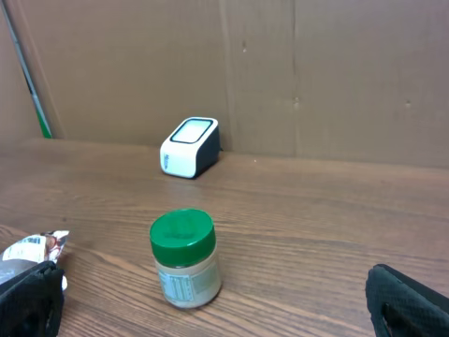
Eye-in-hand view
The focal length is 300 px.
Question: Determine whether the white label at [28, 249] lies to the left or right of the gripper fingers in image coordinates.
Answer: Left

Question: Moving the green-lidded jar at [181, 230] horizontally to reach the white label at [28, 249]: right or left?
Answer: Left

